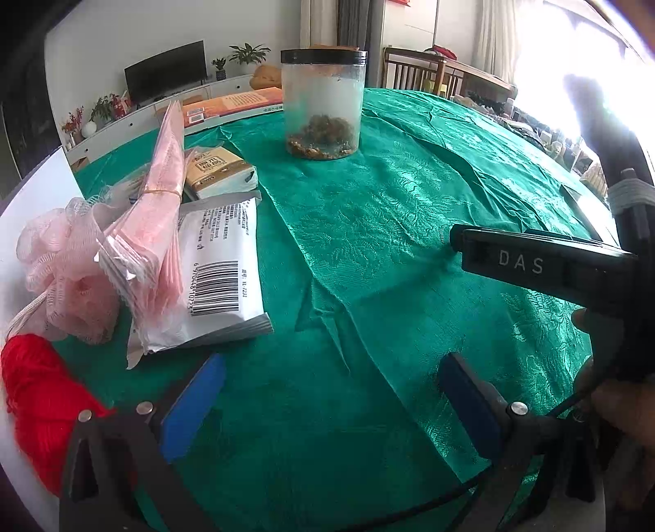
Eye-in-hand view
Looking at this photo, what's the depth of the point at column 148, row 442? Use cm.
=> Around 4.4 centimeters.
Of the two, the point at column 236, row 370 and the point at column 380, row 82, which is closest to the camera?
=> That would be the point at column 236, row 370.
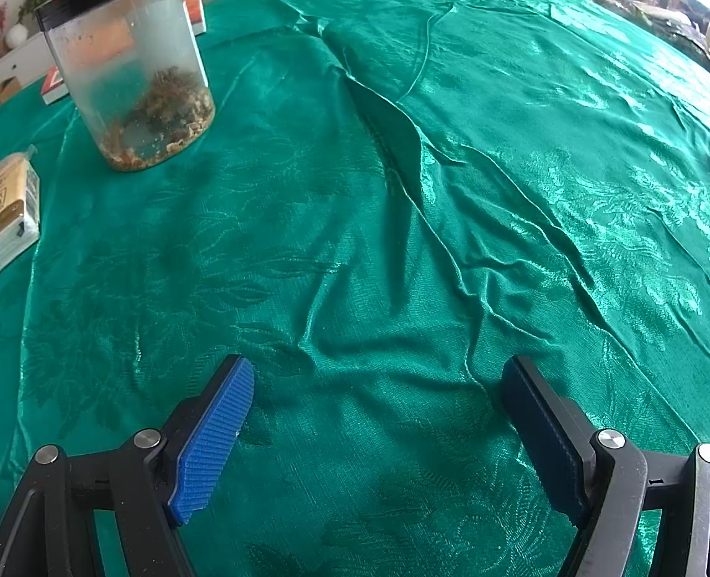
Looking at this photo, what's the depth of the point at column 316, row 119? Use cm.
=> Around 19.5 centimeters.
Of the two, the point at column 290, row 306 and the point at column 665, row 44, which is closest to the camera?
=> That would be the point at column 290, row 306.
